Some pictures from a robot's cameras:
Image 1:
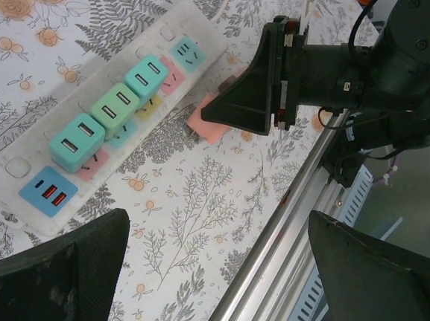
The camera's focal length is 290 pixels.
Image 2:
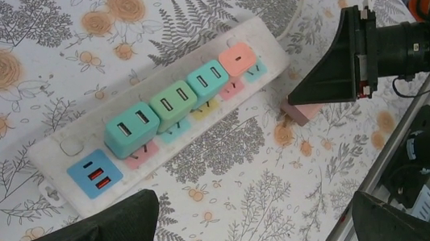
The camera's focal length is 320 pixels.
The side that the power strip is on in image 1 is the left.
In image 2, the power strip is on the left.
